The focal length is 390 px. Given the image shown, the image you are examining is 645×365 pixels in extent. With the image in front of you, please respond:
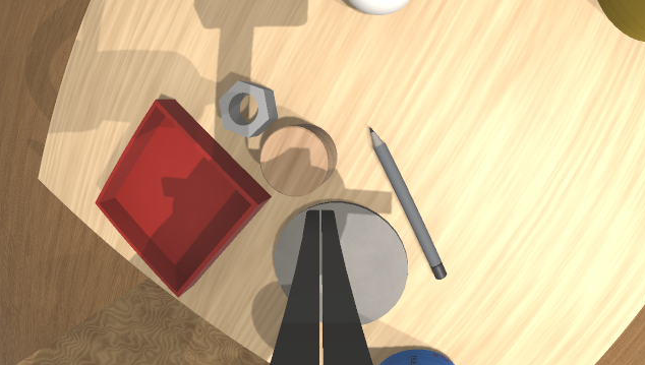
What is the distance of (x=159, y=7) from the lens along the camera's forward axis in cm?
25.9

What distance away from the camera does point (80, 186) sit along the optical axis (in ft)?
1.018

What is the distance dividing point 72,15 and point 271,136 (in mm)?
1644

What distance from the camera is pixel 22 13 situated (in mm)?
1400

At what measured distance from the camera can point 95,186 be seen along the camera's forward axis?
1.002 ft

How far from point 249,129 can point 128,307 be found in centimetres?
60.9

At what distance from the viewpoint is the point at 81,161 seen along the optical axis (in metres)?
0.304

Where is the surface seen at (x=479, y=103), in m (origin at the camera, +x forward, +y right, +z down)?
(0.222, 0.095, -0.048)

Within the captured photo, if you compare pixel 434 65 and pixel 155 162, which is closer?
pixel 434 65

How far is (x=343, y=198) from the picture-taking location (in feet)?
0.833

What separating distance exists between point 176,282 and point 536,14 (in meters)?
0.313

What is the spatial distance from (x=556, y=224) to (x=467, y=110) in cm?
9.5

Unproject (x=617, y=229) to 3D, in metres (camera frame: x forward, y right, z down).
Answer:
(0.212, 0.198, 0.032)

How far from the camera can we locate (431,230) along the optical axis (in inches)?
9.60

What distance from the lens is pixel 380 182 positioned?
0.807 ft
